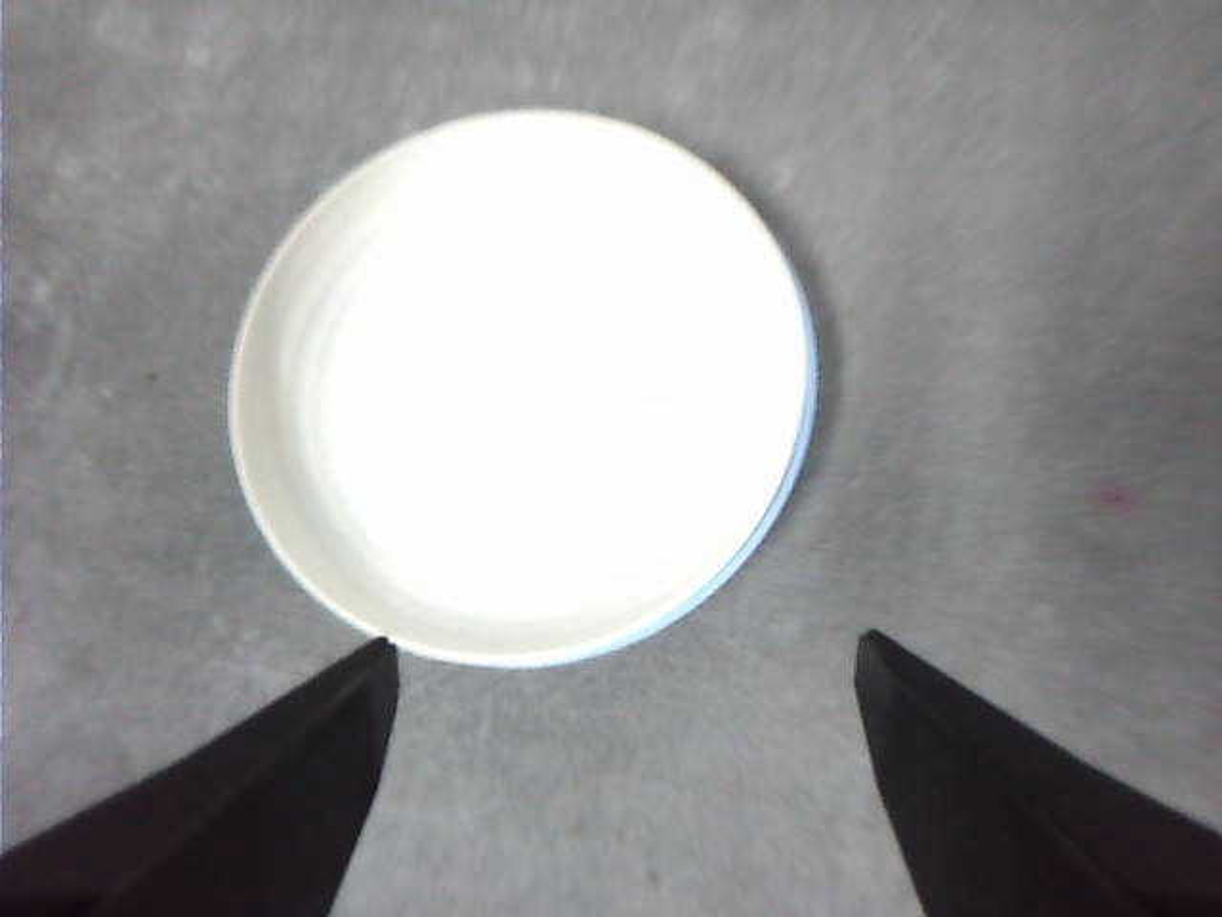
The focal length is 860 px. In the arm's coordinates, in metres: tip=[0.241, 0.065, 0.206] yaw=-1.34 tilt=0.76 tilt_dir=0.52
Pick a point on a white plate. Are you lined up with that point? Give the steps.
White plate: pixel (518, 383)
Spot straight below the gripper: (760, 728)
Gap right in the picture ≈ -0.086 m
Gap up in the picture ≈ 0.126 m
Picture right, in the arm's axes = (cos(yaw), sin(yaw)) = (cos(-1.34), sin(-1.34)) = (0.229, -0.973)
Picture up, in the arm's axes = (-sin(yaw), cos(yaw)) = (0.973, 0.229)
Move = gap right × picture right + gap up × picture up = -0.086 × (0.229, -0.973) + 0.126 × (0.973, 0.229) = (0.103, 0.113) m
Target = tip + move = (0.241, 0.065) + (0.103, 0.113) = (0.344, 0.178) m
Distance to move = √(0.103² + 0.113²) = 0.153 m
Lined up (within 0.02 m)? 0.153 ≥ 0.02, so no
